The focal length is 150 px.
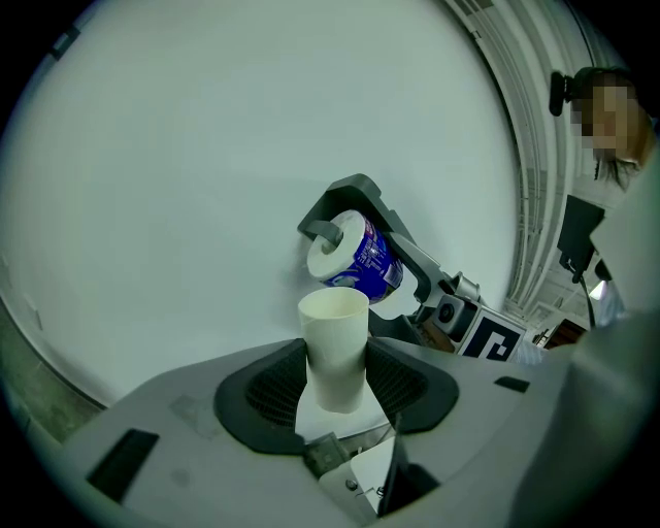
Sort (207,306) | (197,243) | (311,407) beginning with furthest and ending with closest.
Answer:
(311,407), (207,306), (197,243)

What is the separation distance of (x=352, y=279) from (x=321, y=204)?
143mm

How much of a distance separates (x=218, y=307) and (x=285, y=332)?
137mm

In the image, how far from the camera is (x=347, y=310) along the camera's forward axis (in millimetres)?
98

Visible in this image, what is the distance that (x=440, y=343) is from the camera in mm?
122

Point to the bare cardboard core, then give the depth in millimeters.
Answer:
(334, 345), 80 millimeters

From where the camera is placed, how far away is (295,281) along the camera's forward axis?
27.1cm

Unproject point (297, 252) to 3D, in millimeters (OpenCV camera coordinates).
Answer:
(-58, -19, 256)

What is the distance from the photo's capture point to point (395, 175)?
11.15 inches

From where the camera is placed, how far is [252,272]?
0.774 feet

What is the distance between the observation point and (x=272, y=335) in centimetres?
28.7

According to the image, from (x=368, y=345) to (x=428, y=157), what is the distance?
1.425ft

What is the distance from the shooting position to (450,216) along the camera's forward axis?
400 mm

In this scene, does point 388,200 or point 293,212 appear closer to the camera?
point 293,212

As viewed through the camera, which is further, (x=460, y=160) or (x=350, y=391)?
(x=460, y=160)

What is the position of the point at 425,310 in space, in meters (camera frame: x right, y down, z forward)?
(0.115, 0.059, 0.173)

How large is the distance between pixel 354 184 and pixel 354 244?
0.074 m

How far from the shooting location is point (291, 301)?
28.0 centimetres
